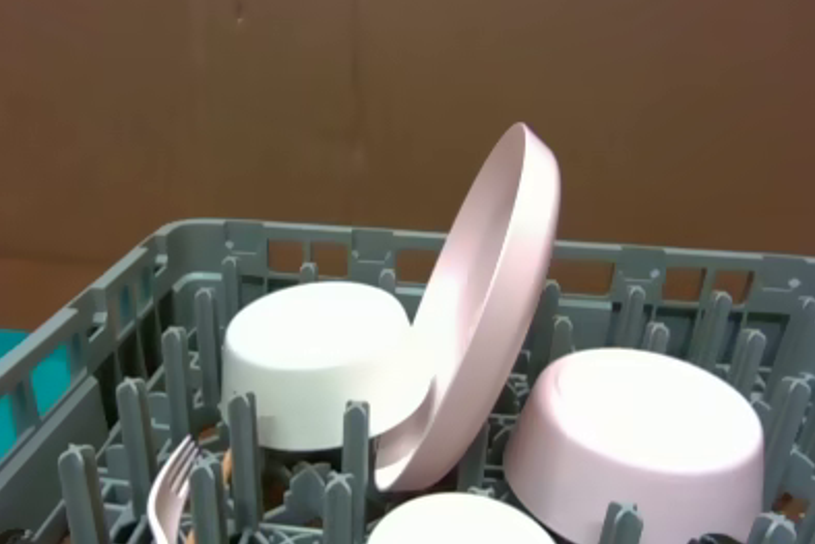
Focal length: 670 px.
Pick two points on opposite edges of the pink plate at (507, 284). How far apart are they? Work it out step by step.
Physical size ≈ 14.8 cm
Opposite edges: (409, 489), (539, 141)
Size in pixels = √((539 - 409)² + (489 - 141)²) = 371 px
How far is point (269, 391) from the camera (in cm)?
33.5
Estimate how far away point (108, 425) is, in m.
0.40
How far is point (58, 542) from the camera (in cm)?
33.1
